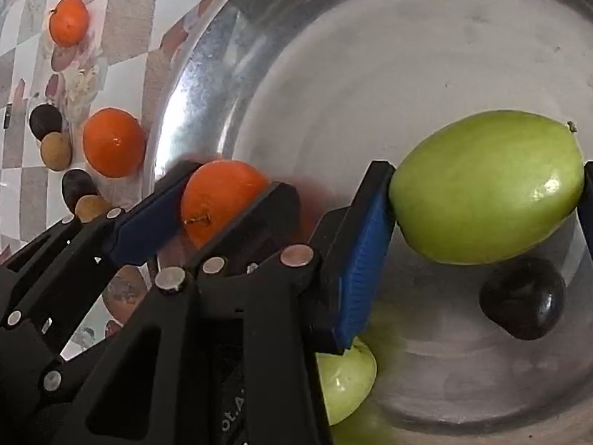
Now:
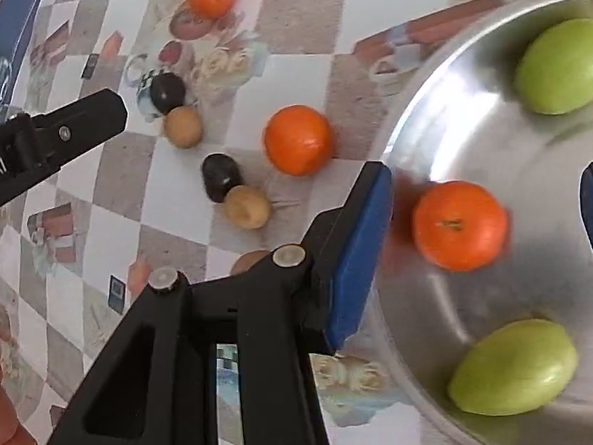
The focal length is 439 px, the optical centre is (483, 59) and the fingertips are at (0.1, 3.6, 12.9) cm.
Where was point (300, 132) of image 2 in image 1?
[106, 134]
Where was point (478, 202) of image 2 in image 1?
[232, 181]
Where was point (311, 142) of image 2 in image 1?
[116, 141]
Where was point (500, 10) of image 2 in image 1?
out of view
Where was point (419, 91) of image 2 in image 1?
[185, 72]
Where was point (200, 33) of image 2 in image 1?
[68, 61]
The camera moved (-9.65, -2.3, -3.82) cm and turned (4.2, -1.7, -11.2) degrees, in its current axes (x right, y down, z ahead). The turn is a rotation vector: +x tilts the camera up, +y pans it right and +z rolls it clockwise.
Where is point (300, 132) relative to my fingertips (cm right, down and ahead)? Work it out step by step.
Match in image 1: (106, 134)
Lens distortion: too large to triangulate
Depth ≈ 19.0 cm
Right of the camera ≈ -8.5 cm
Down from the camera ≈ 3.4 cm
From the fingertips = (right, down, depth) − fingertips = (-8.5, 3.4, 19.0) − (0.1, 3.6, 12.9) = (-8.6, -0.2, 6.1) cm
Between the fingers? no
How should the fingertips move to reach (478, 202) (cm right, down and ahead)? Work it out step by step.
Match in image 1: (232, 181)
Lens distortion: too large to triangulate
Depth ≈ 17.2 cm
Right of the camera ≈ -0.2 cm
Down from the camera ≈ 5.8 cm
From the fingertips = (right, down, depth) − fingertips = (-0.2, 5.8, 17.2) − (0.1, 3.6, 12.9) = (-0.3, 2.2, 4.3) cm
Between the fingers? no
